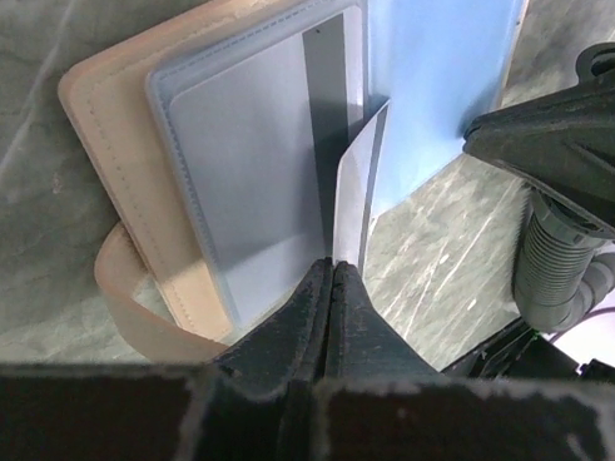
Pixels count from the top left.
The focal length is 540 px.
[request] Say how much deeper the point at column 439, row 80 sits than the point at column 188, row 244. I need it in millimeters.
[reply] 35 millimetres
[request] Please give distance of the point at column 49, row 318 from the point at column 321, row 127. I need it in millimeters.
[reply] 81 millimetres
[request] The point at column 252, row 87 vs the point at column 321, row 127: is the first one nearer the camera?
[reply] yes
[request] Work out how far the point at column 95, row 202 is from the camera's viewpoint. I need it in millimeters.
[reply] 125 millimetres
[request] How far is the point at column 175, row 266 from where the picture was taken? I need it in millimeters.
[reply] 142 millimetres
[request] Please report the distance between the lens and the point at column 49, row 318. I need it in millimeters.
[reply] 135 millimetres
